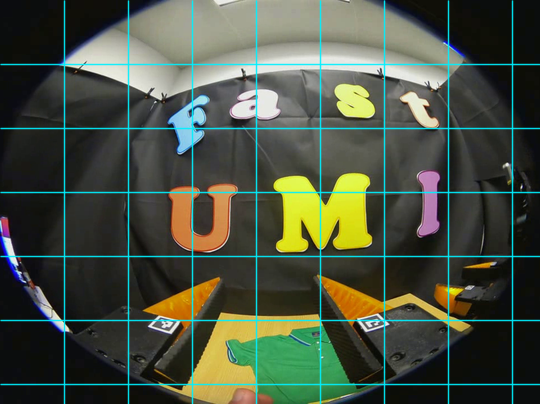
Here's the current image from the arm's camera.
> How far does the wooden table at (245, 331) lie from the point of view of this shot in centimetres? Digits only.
49.0
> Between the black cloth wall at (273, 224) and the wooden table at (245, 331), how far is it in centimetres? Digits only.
48.0
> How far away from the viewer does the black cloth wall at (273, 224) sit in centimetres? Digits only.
62.7
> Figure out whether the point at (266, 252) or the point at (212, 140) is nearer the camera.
point at (266, 252)
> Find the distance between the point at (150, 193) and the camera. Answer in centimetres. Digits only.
72.2
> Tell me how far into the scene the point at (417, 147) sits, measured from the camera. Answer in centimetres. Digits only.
52.5
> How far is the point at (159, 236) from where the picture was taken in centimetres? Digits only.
68.2
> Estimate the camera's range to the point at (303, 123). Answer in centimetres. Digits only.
69.9
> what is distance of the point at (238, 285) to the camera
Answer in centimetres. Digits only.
59.6
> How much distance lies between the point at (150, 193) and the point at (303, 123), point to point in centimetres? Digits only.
79.1
